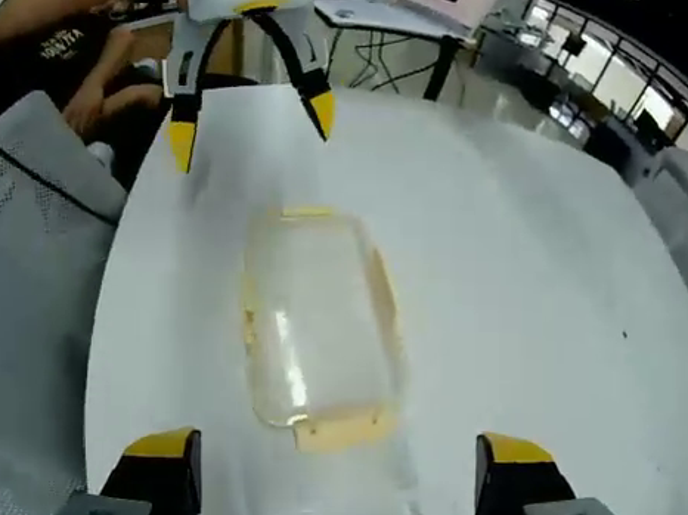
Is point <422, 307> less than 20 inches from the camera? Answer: yep
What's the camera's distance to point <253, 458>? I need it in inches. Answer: 6.4
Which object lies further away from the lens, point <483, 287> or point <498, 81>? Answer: point <498, 81>
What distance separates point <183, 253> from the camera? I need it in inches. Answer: 9.6
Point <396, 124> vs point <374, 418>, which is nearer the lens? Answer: point <374, 418>
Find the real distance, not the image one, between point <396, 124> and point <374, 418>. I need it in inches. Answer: 15.9
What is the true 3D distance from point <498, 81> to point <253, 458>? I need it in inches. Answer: 196.3
